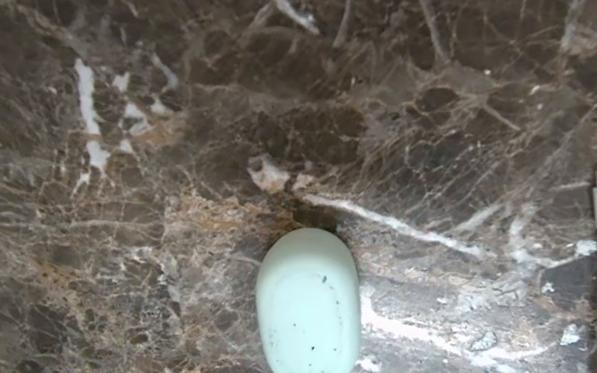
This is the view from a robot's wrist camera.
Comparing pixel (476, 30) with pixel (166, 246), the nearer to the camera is pixel (476, 30).
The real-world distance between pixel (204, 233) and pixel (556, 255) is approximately 15 centimeters.
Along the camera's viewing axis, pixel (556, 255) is 15 centimeters out.
